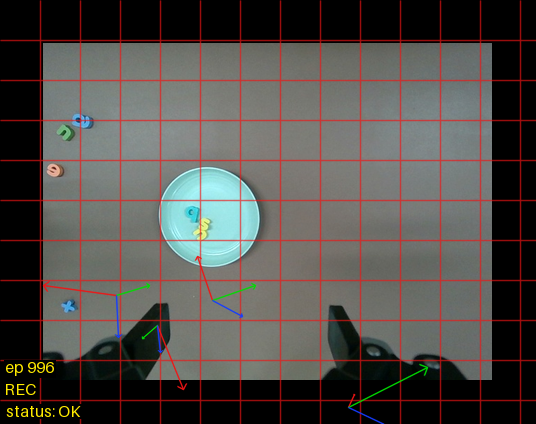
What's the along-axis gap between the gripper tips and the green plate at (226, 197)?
About 0.388 m along the axis.
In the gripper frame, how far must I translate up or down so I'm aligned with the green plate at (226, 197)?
Shift 0.045 m up to line up.
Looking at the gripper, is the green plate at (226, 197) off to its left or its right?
Left, judging by the image.
